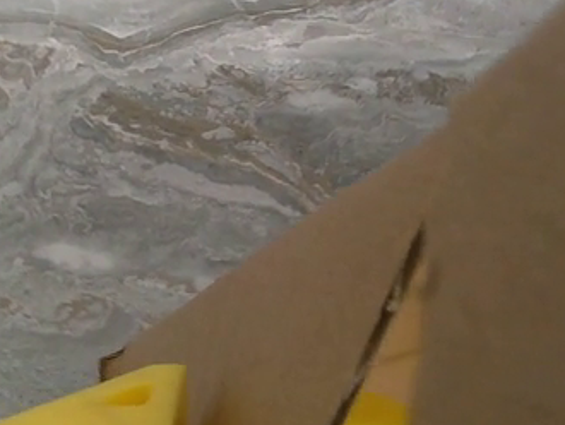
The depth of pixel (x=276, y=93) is 0.36 meters.
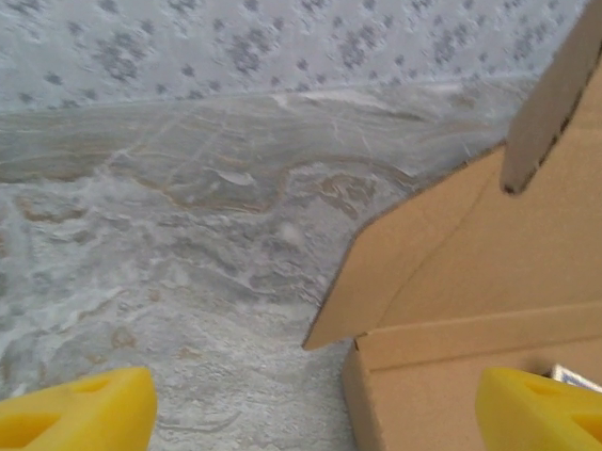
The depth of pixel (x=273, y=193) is 0.35 meters.
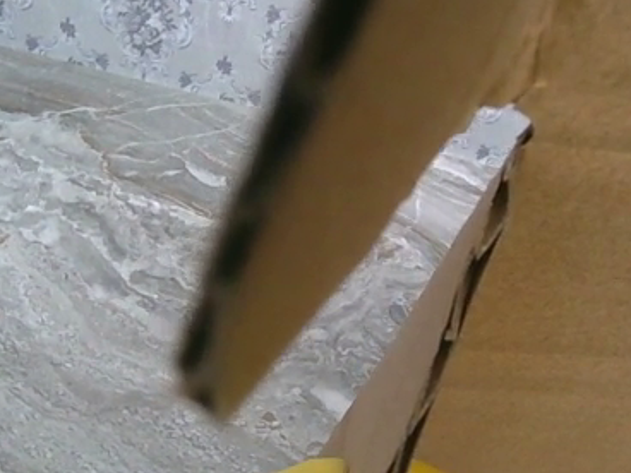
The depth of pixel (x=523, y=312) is 0.09 meters.
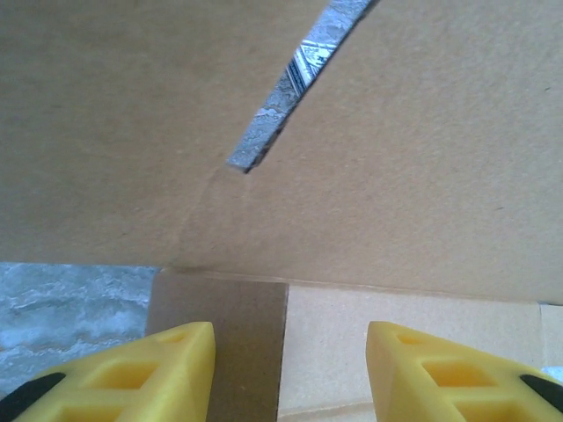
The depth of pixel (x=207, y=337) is 0.09 meters.
